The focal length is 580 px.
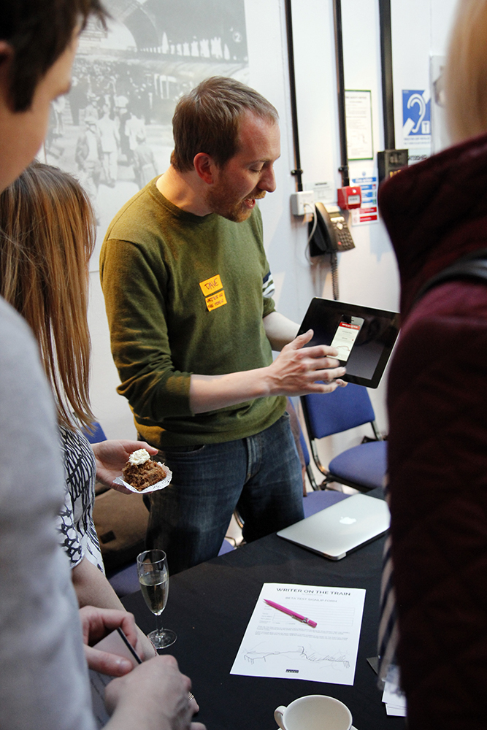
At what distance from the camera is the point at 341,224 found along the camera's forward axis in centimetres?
332

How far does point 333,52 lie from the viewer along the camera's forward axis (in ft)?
10.5

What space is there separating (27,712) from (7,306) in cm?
33

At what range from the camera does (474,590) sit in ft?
1.51

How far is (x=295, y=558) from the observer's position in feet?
4.85

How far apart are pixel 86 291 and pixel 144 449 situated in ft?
1.53

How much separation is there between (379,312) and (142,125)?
1.48m

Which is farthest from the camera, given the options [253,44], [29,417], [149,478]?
[253,44]

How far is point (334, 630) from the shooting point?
1.19m

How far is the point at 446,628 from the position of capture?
0.47m

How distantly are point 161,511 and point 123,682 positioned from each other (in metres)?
1.15

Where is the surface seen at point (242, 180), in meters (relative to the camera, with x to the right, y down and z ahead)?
(0.00, -0.56, 1.77)

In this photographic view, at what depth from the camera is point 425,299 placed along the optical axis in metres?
0.49

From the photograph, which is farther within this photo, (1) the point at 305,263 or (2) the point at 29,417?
(1) the point at 305,263

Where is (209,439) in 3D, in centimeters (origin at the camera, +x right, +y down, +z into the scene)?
(-11, 23, 178)

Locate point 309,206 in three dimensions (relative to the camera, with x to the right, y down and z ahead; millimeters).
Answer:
(364, -870, 3182)

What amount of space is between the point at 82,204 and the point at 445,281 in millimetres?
974

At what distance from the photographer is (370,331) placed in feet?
5.77

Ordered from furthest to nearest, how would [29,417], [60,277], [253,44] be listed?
[253,44], [60,277], [29,417]

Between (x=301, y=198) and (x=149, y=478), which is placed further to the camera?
(x=301, y=198)

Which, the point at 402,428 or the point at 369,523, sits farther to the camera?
the point at 369,523

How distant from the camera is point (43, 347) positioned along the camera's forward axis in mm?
1193

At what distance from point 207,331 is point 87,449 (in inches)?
23.5
